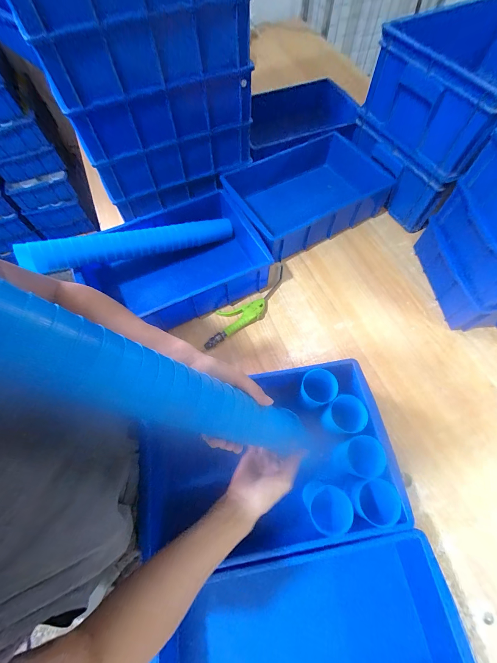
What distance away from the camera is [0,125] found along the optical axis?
39.51 inches

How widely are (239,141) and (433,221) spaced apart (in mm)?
522

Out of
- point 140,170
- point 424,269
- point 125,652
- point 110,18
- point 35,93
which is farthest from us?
point 35,93

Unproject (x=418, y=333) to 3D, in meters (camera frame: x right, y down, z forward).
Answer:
(0.402, 0.005, 0.653)

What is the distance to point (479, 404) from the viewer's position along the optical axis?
0.58 metres

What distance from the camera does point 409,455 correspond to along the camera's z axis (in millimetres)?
544

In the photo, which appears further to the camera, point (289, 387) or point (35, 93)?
point (35, 93)

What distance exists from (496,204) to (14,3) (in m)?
0.84

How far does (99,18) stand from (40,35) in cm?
9.1

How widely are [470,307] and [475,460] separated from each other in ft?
1.02

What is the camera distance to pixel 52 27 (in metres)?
0.42

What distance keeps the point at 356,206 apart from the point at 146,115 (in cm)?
51.6

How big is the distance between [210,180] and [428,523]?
875mm

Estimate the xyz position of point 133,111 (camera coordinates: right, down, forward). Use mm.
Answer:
(-227, -435, 545)

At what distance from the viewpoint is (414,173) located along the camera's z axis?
2.234ft

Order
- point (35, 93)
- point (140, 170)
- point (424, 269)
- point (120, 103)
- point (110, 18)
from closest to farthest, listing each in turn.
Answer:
point (110, 18), point (120, 103), point (140, 170), point (424, 269), point (35, 93)

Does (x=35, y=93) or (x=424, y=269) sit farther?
(x=35, y=93)

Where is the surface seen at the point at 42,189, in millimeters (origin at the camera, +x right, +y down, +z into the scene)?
(-894, -617, 1198)

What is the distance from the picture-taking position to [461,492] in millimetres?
511

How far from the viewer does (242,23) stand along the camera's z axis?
19.31 inches

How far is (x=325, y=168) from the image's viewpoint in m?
0.83

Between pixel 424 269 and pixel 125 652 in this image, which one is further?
pixel 424 269

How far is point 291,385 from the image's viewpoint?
508 millimetres
